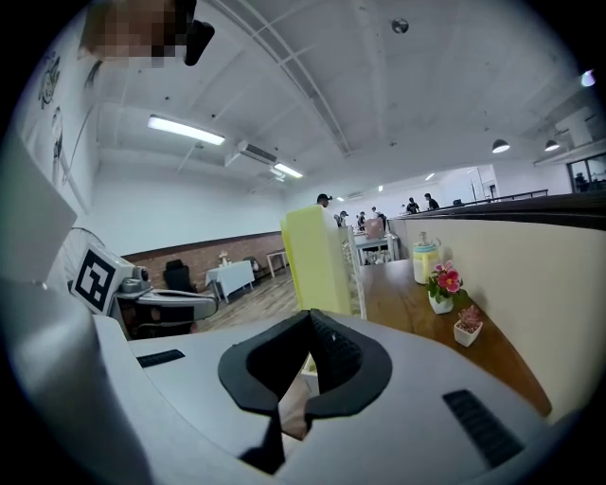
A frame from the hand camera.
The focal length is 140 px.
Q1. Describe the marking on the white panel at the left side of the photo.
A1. A black-and-white square fiducial marker

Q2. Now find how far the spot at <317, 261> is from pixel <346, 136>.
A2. about 4.43 m

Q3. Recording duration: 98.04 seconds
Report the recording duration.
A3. The recording duration is 98.04 seconds.

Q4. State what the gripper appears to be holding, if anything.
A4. The gripper does not appear to be holding anything.

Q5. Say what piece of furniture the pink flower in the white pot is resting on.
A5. The potted pink flower is on a brown wooden table.

